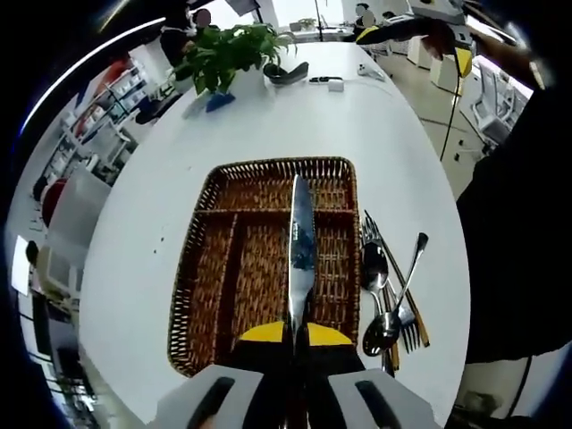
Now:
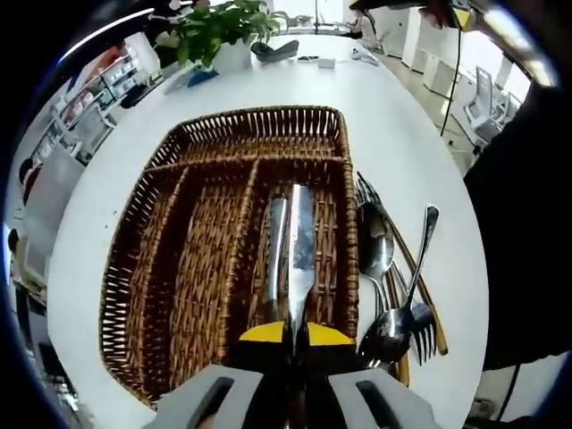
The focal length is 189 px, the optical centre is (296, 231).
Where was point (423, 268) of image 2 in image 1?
[410, 283]
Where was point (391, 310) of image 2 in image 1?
[386, 313]
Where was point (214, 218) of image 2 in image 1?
[260, 251]
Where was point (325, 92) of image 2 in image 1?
[336, 119]
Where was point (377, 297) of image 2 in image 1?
[375, 304]
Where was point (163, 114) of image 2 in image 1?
[188, 142]
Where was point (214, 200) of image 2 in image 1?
[259, 237]
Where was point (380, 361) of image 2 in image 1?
[379, 348]
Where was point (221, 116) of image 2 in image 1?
[254, 163]
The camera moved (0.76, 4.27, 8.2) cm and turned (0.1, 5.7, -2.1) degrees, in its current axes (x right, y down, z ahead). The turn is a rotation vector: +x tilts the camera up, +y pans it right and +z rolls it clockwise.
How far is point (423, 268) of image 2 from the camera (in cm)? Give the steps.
In image 1: (410, 283)
Lens distortion: too large to triangulate
Estimated depth: about 16.3 cm
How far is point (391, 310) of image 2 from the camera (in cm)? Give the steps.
In image 1: (386, 313)
Lens distortion: too large to triangulate
Estimated depth: about 14.1 cm
